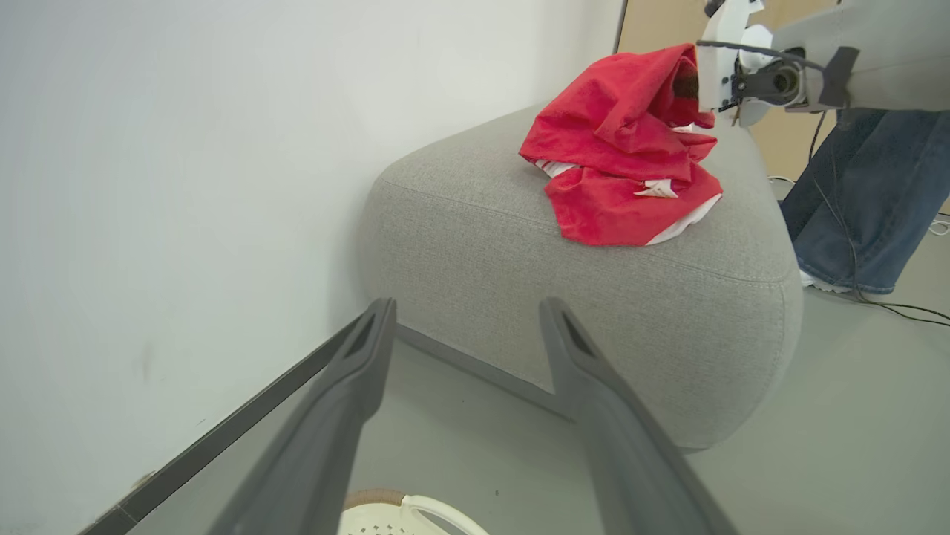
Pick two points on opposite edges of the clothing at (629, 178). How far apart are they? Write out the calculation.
Actual span ≈ 18.4 cm
Endpoints: (595, 62), (649, 244)
Span in the image = √((649 - 595)² + (244 - 62)²) = 190 px
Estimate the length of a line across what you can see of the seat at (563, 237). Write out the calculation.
Actual span ≈ 50.6 cm
Endpoints: (380, 175), (802, 318)
Span in the image = √((802 - 380)² + (318 - 175)²) = 446 px
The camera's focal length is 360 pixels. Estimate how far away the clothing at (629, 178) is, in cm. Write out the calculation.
Distance from the camera = focal length × actual span / span in the image = 360 × 18.4 / 190 = 34.9 cm
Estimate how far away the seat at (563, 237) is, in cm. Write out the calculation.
Distance from the camera = focal length × actual span / span in the image = 360 × 50.6 / 446 = 40.8 cm
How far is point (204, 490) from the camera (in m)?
0.433
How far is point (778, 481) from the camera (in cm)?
47.9
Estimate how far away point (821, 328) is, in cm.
76.5
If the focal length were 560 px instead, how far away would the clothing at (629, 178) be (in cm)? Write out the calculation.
Distance from the camera = focal length × actual span / span in the image = 560 × 18.4 / 190 = 54.2 cm
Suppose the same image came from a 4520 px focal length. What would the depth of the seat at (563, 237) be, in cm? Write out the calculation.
Distance from the camera = focal length × actual span / span in the image = 4520 × 50.6 / 446 = 512.8 cm
